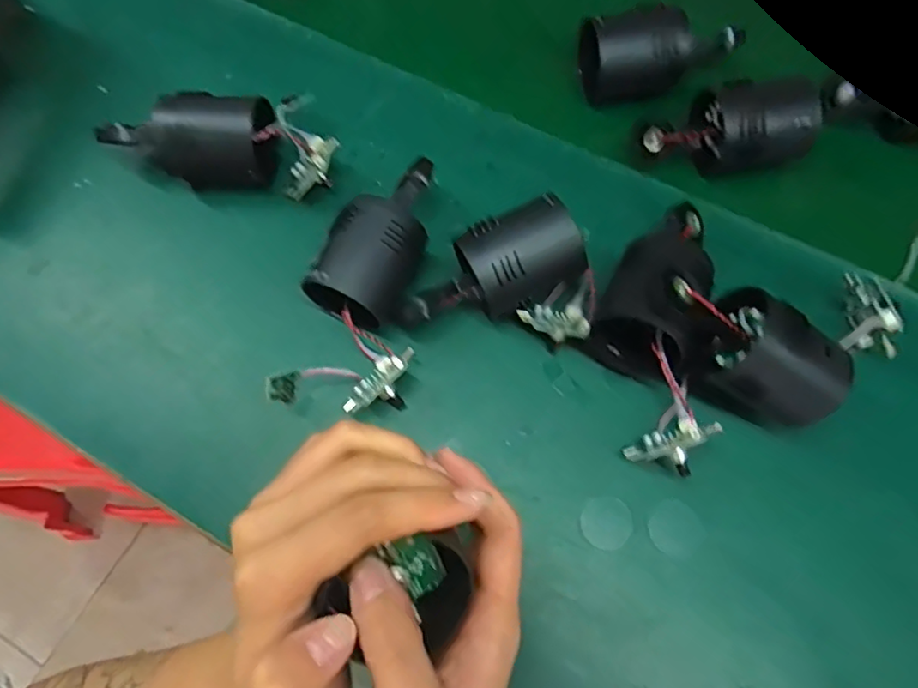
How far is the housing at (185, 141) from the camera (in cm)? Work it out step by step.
Opposite edges: (95, 135), (278, 135)
True span ≈ 12.4 cm
Apparent span = 278 − 95 = 183 px
Focal length ≈ 590 px
Distance = focal length × true span ÷ apparent span = 590 × 12.4 ÷ 183 = 40.0 cm
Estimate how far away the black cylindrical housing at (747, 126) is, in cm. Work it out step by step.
Opposite edges: (687, 127), (822, 106)
True span ≈ 9.4 cm
Apparent span = √((822 − 687)² + (127 − 106)²) = 137 px
Distance = focal length × true span ÷ apparent span = 590 × 9.4 ÷ 137 = 40.5 cm
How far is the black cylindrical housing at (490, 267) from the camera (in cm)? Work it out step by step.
Opposite edges: (396, 316), (583, 239)
True span ≈ 12.3 cm
Apparent span = √((583 − 396)² + (316 − 239)²) = 202 px
Distance = focal length × true span ÷ apparent span = 590 × 12.3 ÷ 202 = 35.9 cm
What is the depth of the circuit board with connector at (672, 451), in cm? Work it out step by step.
Opposite edges: (620, 452), (722, 428)
True span ≈ 5.9 cm
Apparent span = √((722 − 620)² + (452 − 428)²) = 105 px
Distance = focal length × true span ÷ apparent span = 590 × 5.9 ÷ 105 = 33.2 cm
